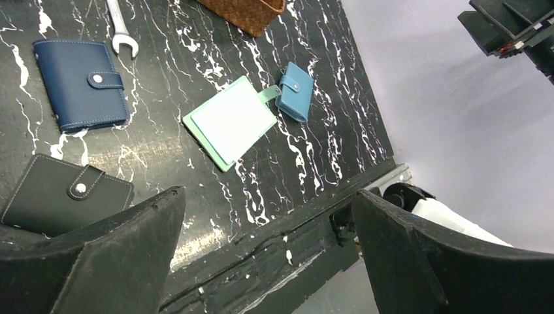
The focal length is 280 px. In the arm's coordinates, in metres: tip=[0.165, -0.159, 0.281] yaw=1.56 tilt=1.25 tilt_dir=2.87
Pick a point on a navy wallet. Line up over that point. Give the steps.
Navy wallet: pixel (83, 82)
Spot straight below the gripper: (134, 220)
Offset right in the image ~ -0.082 m
Offset up in the image ~ 0.156 m
Image right, in the arm's axes = (cos(yaw), sin(yaw)) = (cos(1.56), sin(1.56)) = (0.011, 1.000)
Image up, in the arm's axes = (-sin(yaw), cos(yaw)) = (-1.000, 0.011)
Move = offset right * image right + offset up * image up = -0.082 * (0.011, 1.000) + 0.156 * (-1.000, 0.011) = (-0.157, -0.080) m
Goal = tip + move = (0.165, -0.159) + (-0.157, -0.080) = (0.008, -0.239) m
Length of the move = sqrt((-0.157)**2 + (-0.080)**2) = 0.176 m
Lined up before moving (within 0.02 m)? 0.176 >= 0.02, so no
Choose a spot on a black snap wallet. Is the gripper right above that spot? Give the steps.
Black snap wallet: pixel (68, 195)
Spot straight below the gripper: (134, 220)
Offset right in the image ~ -0.074 m
Offset up in the image ~ 0.021 m
Image right, in the arm's axes = (cos(yaw), sin(yaw)) = (cos(1.56), sin(1.56)) = (0.011, 1.000)
Image up, in the arm's axes = (-sin(yaw), cos(yaw)) = (-1.000, 0.011)
Move = offset right * image right + offset up * image up = -0.074 * (0.011, 1.000) + 0.021 * (-1.000, 0.011) = (-0.022, -0.074) m
Goal = tip + move = (0.165, -0.159) + (-0.022, -0.074) = (0.143, -0.233) m
Length of the move = sqrt((-0.022)**2 + (-0.074)**2) = 0.077 m
Lined up (within 0.02 m)? 0.077 >= 0.02, so no
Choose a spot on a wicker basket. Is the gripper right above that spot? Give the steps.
Wicker basket: pixel (251, 13)
Spot straight below the gripper: (134, 220)
Offset right in the image ~ 0.134 m
Offset up in the image ~ 0.363 m
Image right, in the arm's axes = (cos(yaw), sin(yaw)) = (cos(1.56), sin(1.56)) = (0.011, 1.000)
Image up, in the arm's axes = (-sin(yaw), cos(yaw)) = (-1.000, 0.011)
Move = offset right * image right + offset up * image up = 0.134 * (0.011, 1.000) + 0.363 * (-1.000, 0.011) = (-0.362, 0.138) m
Goal = tip + move = (0.165, -0.159) + (-0.362, 0.138) = (-0.197, -0.021) m
Length of the move = sqrt((-0.362)**2 + 0.138**2) = 0.387 m
Lined up (within 0.02 m)? 0.387 >= 0.02, so no
